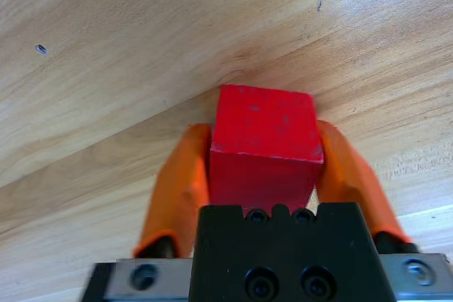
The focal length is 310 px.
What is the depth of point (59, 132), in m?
0.16
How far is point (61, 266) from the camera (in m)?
0.28
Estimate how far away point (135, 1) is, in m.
0.11
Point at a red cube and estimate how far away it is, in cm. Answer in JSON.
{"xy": [266, 152], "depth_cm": 11.0}
